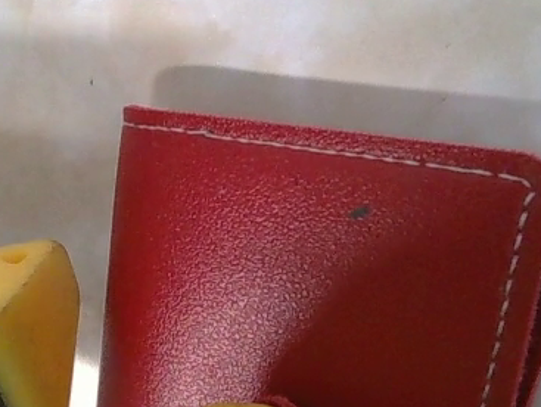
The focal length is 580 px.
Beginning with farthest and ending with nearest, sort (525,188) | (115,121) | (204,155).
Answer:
1. (115,121)
2. (204,155)
3. (525,188)

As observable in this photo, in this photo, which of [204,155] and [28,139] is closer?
[204,155]

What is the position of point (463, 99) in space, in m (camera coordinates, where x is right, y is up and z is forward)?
(0.029, 0.015, 0.088)

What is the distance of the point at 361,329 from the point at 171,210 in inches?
1.44

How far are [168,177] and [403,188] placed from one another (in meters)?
0.039

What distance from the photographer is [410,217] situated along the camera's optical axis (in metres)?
0.078

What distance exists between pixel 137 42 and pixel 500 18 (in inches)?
2.73

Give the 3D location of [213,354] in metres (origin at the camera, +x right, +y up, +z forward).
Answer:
(-0.009, -0.025, 0.094)

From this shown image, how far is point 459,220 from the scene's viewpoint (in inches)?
2.95

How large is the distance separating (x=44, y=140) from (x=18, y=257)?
0.145 feet

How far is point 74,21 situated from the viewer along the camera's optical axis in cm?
12.7

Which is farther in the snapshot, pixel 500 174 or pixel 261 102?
pixel 261 102

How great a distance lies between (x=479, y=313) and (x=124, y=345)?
6.1 cm

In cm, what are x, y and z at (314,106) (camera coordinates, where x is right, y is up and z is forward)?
(0.7, 1.6, 10.0)

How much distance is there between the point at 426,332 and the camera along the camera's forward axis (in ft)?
0.255

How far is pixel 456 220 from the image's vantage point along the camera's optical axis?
0.075m

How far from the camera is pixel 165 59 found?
11.5 cm

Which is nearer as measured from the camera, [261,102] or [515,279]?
[515,279]

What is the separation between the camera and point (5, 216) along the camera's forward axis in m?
0.147

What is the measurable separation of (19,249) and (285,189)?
5.2 centimetres

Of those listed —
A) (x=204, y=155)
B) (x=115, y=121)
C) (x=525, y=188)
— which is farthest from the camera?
(x=115, y=121)

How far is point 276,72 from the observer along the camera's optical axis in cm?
10.3

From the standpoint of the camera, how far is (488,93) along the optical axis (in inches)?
3.39
